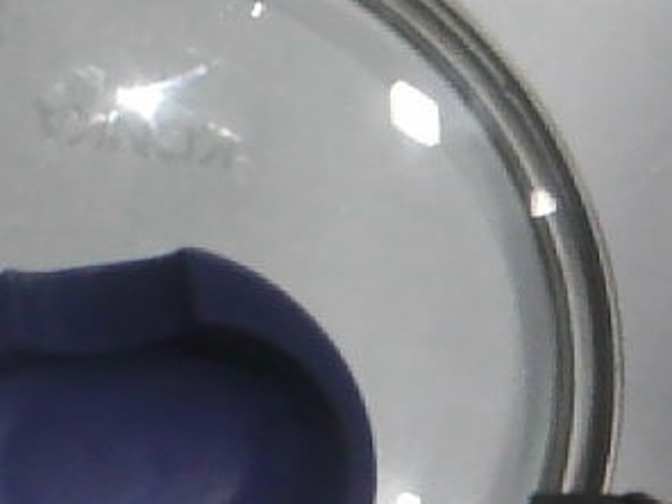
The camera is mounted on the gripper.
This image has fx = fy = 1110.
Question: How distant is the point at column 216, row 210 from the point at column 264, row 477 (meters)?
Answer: 0.061m

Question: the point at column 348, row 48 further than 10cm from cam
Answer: yes

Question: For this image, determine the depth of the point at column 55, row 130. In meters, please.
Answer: 0.188m

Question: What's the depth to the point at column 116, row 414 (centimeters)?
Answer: 14.5cm

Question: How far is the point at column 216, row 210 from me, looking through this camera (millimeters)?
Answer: 195mm

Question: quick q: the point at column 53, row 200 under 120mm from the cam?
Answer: no

